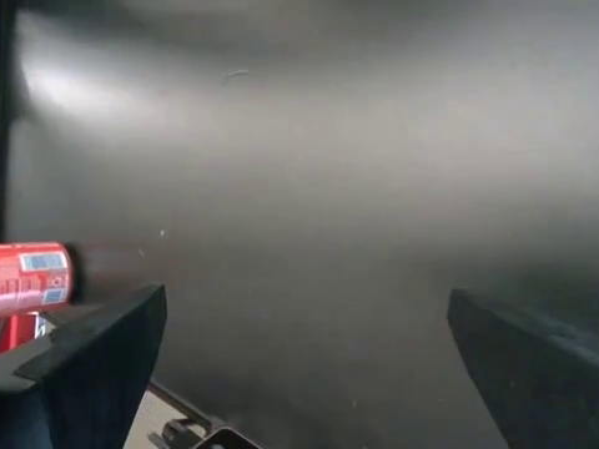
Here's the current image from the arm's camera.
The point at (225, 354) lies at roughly 0.280 meters from the camera.
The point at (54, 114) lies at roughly 0.398 meters from the camera.
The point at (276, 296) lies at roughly 0.255 meters from the camera.
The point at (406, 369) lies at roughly 0.213 meters from the camera.
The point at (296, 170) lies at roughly 0.245 meters from the camera.
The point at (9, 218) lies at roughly 0.463 meters from the camera.
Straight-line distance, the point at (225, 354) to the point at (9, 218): 0.366 meters.
